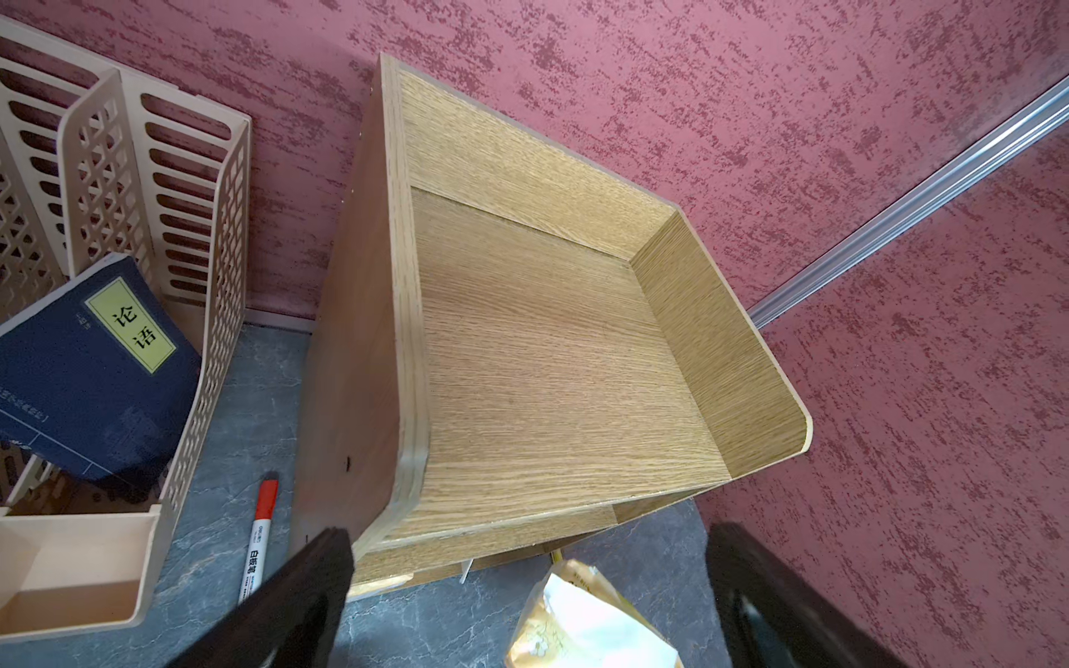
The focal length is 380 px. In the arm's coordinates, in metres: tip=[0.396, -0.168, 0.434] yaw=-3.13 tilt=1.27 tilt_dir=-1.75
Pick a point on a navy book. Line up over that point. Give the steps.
Navy book: at (98, 360)
Going straight down, the gripper lands at: (405, 607)
Offset right in the picture ≈ -0.232 m
Offset up in the picture ≈ 0.168 m
Picture right, in the arm's axes = (cos(yaw), sin(yaw)) = (cos(-3.13), sin(-3.13)) = (-1.000, -0.012)
Picture up, in the arm's axes = (-sin(yaw), cos(yaw)) = (0.012, -1.000)
Move = offset right × picture right + offset up × picture up = -0.232 × (-1.000, -0.012) + 0.168 × (0.012, -1.000) = (0.234, -0.165) m
Goal = tip + move = (0.396, -0.168) + (0.234, -0.165) = (0.630, -0.333) m
Distance to move = √(0.234² + (-0.165)²) = 0.286 m
Lined up before moving (within 0.02 m)? 0.286 ≥ 0.02, so no
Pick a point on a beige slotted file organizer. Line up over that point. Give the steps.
Beige slotted file organizer: at (124, 161)
Going straight down, the gripper lands at: (405, 607)
Offset right in the picture ≈ -0.273 m
Offset up in the picture ≈ 0.289 m
Picture right, in the arm's axes = (cos(yaw), sin(yaw)) = (cos(-3.13), sin(-3.13)) = (-1.000, -0.012)
Picture up, in the arm's axes = (-sin(yaw), cos(yaw)) = (0.012, -1.000)
Move = offset right × picture right + offset up × picture up = -0.273 × (-1.000, -0.012) + 0.289 × (0.012, -1.000) = (0.276, -0.286) m
Goal = tip + move = (0.396, -0.168) + (0.276, -0.286) = (0.672, -0.454) m
Distance to move = √(0.276² + (-0.286)²) = 0.397 m
Lined up before moving (within 0.02 m)? 0.397 ≥ 0.02, so no
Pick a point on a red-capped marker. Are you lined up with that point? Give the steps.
Red-capped marker: at (269, 488)
Going straight down, the gripper lands at: (405, 607)
Offset right in the picture ≈ -0.084 m
Offset up in the picture ≈ 0.133 m
Picture right, in the arm's axes = (cos(yaw), sin(yaw)) = (cos(-3.13), sin(-3.13)) = (-1.000, -0.012)
Picture up, in the arm's axes = (-sin(yaw), cos(yaw)) = (0.012, -1.000)
Move = offset right × picture right + offset up × picture up = -0.084 × (-1.000, -0.012) + 0.133 × (0.012, -1.000) = (0.086, -0.132) m
Goal = tip + move = (0.396, -0.168) + (0.086, -0.132) = (0.482, -0.300) m
Distance to move = √(0.086² + (-0.132)²) = 0.158 m
Lined up (within 0.02 m)? 0.158 ≥ 0.02, so no
